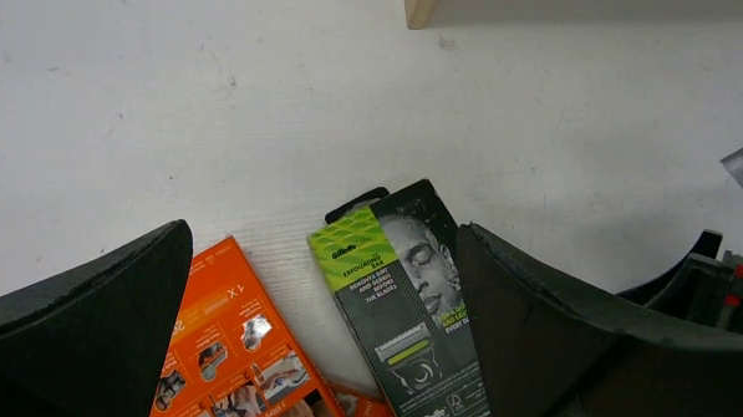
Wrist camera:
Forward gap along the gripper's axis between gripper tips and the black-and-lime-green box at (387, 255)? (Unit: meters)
0.085 meters
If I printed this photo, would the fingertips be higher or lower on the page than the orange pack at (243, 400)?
higher
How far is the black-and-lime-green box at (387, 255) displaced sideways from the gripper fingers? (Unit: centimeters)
right: 3.4 centimeters
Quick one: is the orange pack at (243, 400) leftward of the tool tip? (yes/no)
yes
